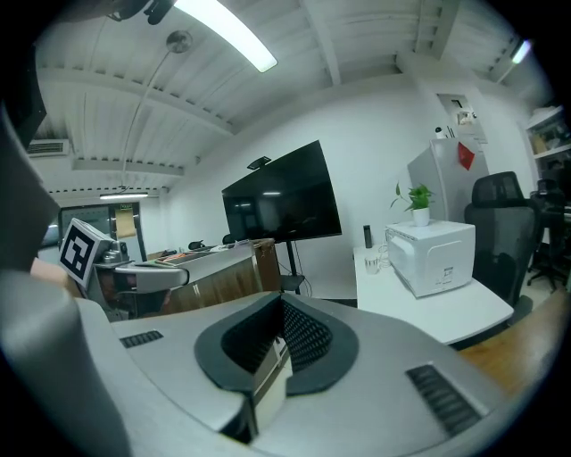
Could you tell me how far apart the spot at pixel (337, 243) and the spot at pixel (186, 244) really are?
A. 17.8 feet B. 29.0 feet C. 10.9 feet
=> C.
What's the camera's distance to the spot at pixel (208, 256)?
A. 0.6 feet B. 1.7 feet C. 1.0 feet D. 2.7 feet
=> B.
Find how much deeper the spot at pixel (186, 244) is than the spot at pixel (281, 261) in this image.
A. 8.1 feet B. 3.8 feet C. 17.4 feet
=> B.
Where along the depth axis is the spot at pixel (322, 254), counting from the camera?
A. 4.9 feet B. 2.3 feet C. 10.7 feet D. 23.1 feet
=> A.
Depth to the spot at pixel (164, 198), please.
A. 3.0 feet B. 1.5 feet C. 11.0 feet D. 5.7 feet
=> C.
Quick one: how much further out is the spot at pixel (337, 243) than the spot at pixel (309, 186)?
A. 1.5 feet B. 1.0 feet
=> A.
distance the spot at pixel (309, 186) and the spot at pixel (281, 261)
A. 10.3 feet B. 6.2 feet C. 3.7 feet
=> C.
